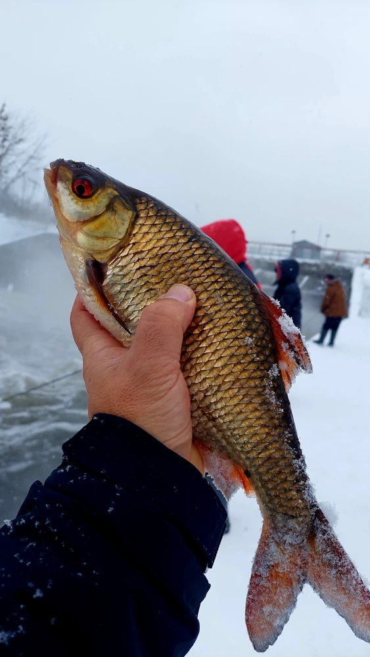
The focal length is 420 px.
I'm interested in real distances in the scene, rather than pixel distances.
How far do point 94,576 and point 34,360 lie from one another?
25.7 ft

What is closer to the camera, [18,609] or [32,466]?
[18,609]

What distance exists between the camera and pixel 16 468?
432 centimetres

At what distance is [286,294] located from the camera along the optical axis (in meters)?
7.19

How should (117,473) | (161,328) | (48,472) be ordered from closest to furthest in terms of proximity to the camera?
1. (117,473)
2. (161,328)
3. (48,472)

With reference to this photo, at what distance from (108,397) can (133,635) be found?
71cm

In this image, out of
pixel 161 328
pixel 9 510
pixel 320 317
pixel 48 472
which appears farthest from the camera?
pixel 320 317

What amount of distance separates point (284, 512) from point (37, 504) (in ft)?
3.14

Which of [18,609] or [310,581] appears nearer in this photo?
[18,609]

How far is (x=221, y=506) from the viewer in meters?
1.47

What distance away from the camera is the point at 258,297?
68.4 inches

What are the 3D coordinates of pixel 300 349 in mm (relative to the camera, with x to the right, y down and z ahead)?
(486, 90, 1764)

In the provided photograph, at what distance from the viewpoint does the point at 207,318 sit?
165cm

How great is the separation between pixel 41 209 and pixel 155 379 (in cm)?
2268

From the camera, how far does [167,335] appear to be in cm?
151

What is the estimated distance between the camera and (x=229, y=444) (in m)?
1.63

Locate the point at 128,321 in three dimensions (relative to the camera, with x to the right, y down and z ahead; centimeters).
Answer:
(-23, -3, 171)

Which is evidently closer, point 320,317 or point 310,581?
point 310,581

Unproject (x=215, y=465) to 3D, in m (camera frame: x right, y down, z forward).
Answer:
(0.13, 0.58, 1.77)

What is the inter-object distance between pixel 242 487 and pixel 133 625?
2.73 ft

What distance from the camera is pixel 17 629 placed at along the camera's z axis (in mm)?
949

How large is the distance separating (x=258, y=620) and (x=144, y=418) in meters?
0.87

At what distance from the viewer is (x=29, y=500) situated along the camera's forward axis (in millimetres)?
1236
